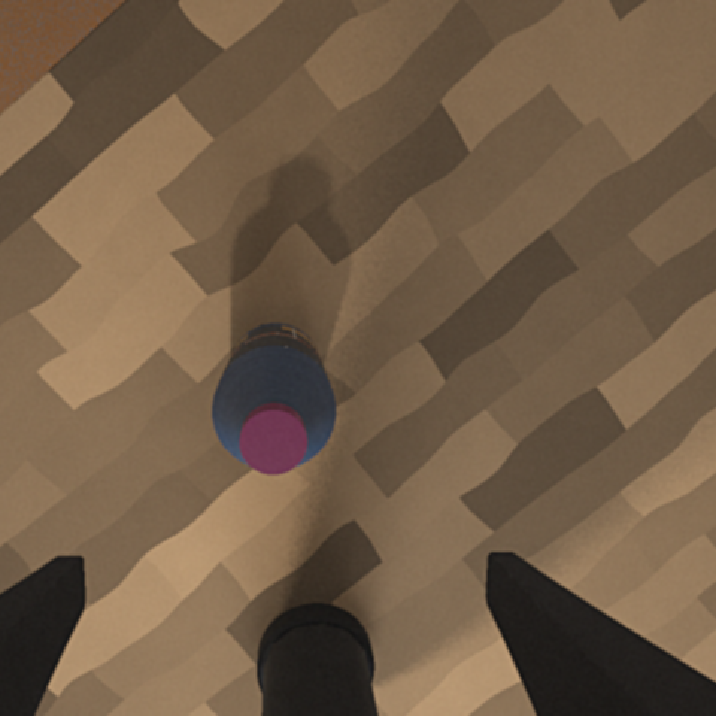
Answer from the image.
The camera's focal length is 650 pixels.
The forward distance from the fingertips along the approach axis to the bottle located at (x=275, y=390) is 208 millimeters.
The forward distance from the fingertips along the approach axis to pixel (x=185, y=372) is 363 millimeters.
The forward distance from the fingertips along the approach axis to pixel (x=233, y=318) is 364 millimeters.
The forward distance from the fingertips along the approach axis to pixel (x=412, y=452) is 366 millimeters.
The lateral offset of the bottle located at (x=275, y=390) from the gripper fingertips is 7 millimeters left.
